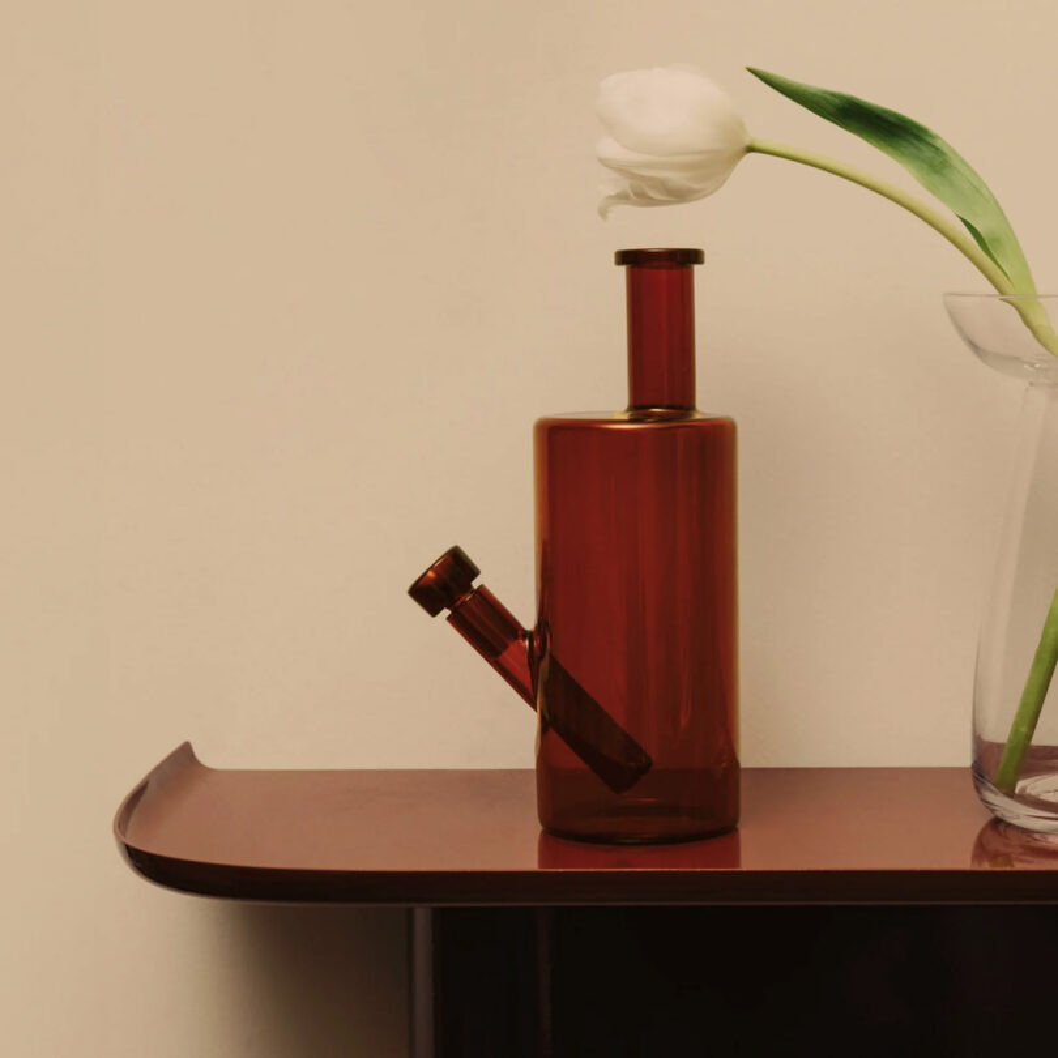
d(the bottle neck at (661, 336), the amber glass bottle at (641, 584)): 99 mm
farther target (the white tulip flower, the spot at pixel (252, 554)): the spot at pixel (252, 554)
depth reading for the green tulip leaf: 892 mm
